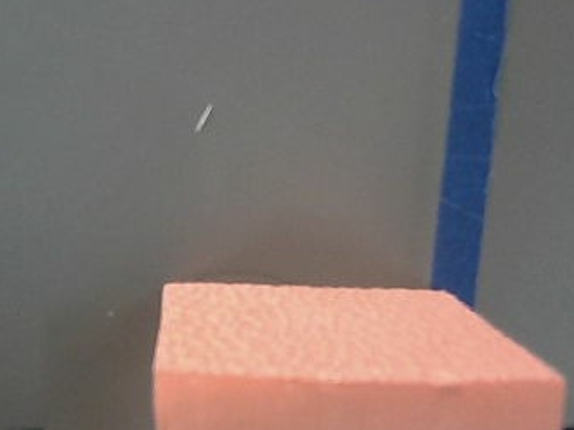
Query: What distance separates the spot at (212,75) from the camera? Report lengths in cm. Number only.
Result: 16.3
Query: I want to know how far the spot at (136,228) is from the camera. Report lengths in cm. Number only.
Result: 16.5
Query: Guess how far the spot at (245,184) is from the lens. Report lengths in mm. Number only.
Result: 166
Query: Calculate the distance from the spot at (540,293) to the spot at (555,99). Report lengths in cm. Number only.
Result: 4.1
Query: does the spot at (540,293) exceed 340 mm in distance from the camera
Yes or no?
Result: no
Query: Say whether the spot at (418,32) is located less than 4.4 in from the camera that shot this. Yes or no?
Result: no
